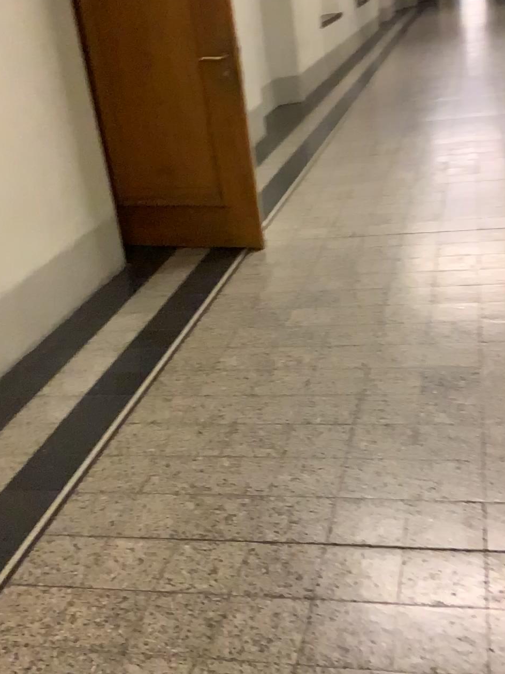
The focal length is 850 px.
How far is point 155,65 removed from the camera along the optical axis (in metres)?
4.40

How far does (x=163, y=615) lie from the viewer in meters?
2.05

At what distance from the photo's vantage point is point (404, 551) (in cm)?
215

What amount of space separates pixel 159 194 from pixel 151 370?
1674 millimetres

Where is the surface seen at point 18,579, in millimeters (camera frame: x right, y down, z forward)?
(-602, 625, 2252)

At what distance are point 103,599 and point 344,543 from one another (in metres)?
0.62

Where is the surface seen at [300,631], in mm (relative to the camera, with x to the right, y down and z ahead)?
(107, 661, 1943)

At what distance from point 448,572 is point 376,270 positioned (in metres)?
2.16

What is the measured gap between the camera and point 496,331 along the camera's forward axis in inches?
128

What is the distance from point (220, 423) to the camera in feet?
9.44

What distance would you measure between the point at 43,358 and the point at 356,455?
61.8 inches

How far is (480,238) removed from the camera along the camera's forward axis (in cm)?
424

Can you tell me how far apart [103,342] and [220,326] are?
50 cm

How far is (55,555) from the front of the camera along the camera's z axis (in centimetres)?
233

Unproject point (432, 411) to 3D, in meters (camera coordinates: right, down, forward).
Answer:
(0.59, 0.24, 2.77)

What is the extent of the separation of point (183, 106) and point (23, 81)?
96cm

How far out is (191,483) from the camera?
2.57 meters

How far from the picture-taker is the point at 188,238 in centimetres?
477
